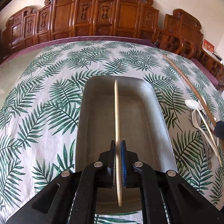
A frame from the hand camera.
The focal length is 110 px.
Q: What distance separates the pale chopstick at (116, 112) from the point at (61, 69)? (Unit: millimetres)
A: ~254 millimetres.
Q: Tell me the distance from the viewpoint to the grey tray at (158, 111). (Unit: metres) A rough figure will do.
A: ~0.16 metres.
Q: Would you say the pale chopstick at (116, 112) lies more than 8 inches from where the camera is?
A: No.
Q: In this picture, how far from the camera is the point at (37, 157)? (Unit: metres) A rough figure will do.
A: ~0.14 metres.
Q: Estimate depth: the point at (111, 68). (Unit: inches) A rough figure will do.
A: ~12 inches.
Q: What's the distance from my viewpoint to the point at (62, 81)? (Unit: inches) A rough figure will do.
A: ~10 inches.
